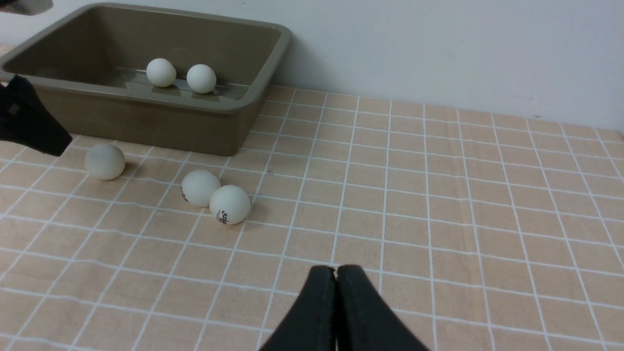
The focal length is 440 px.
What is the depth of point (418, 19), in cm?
57.2
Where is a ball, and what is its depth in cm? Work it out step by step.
Location: (230, 204)
Endpoints: (216, 190), (243, 219)
Size in pixels = √((243 - 216)² + (219 - 190)²) = 40 px
Actual size ≈ 4.0 cm
Distance = focal length · actual size / size in pixels = 440 · 4.0 / 40 = 44.0 cm
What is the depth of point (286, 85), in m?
0.675
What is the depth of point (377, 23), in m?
0.586
